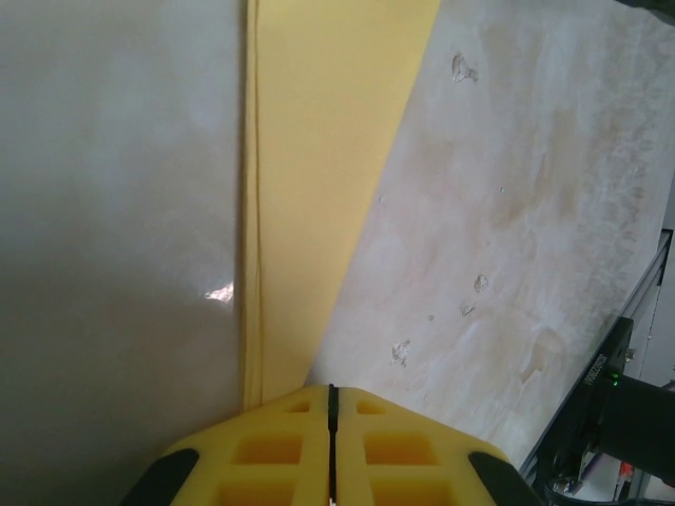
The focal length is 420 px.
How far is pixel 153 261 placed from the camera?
0.062 metres

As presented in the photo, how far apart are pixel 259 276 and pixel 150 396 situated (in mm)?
27

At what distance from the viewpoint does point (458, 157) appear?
11.8cm

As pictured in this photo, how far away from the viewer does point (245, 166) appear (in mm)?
69

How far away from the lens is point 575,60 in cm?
16.6

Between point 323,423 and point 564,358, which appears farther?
point 564,358

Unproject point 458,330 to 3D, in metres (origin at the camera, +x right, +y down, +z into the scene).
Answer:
(0.043, 0.025, 0.141)

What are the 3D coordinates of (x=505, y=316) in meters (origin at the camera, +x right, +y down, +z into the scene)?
(0.072, 0.025, 0.170)

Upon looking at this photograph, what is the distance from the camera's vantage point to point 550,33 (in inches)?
5.64

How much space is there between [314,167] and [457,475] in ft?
0.187

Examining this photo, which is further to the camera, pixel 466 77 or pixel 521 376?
pixel 521 376

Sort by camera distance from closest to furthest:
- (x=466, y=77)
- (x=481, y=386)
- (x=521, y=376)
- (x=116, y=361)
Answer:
(x=116, y=361)
(x=466, y=77)
(x=481, y=386)
(x=521, y=376)

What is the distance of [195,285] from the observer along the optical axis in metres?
0.068

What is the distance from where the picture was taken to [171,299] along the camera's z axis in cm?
6.5

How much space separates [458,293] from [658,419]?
260 millimetres

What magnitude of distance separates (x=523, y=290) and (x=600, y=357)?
0.215 meters

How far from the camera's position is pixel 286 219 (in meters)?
0.078

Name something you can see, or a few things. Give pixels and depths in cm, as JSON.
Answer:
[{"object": "black fitting", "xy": [598, 370], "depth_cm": 31.9}, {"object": "narrow strip", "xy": [317, 158], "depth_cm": 8.0}]
